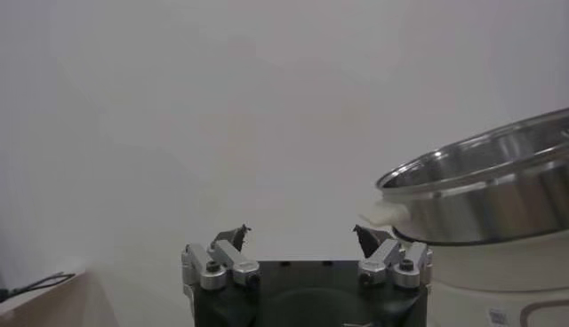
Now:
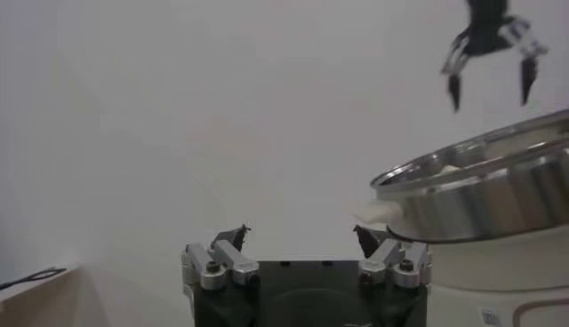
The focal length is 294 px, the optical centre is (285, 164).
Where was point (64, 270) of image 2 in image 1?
[73, 275]
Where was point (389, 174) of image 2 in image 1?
[394, 173]
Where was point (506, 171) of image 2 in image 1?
[513, 176]
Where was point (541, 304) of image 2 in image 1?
[549, 304]
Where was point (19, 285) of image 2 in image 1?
[29, 292]
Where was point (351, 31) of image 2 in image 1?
[351, 28]
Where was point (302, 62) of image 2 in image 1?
[302, 61]
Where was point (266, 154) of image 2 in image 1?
[268, 154]
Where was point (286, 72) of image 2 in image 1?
[287, 71]
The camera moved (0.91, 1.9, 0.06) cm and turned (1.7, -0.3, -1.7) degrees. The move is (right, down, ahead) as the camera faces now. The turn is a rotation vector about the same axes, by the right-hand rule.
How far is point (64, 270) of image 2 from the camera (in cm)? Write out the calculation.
Match in image 1: (73, 275)
Lens distortion: small
With the camera's turn undone = (73, 275) rotated by (-1.7, 0.3, 1.7) degrees = (70, 278)
Parallax in y = 278 - 270 = 8 px, too small to triangulate
Depth ~ 65.9 cm
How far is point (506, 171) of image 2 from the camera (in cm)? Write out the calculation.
Match in image 1: (513, 176)
Lens distortion: small
With the camera's turn undone = (513, 176) rotated by (-1.7, 0.3, 1.7) degrees = (515, 192)
Parallax in y = 192 - 171 = 21 px
Pixels from centre = 192 - 164 = 28 px
Depth = (focal length * move down - pixels from centre * move ahead) / parallax = (294 * 1.9 - 28 * 0.06) / 21 = (558.6 - 1.68) / 21 = 556.92 / 21 = 26.5 cm
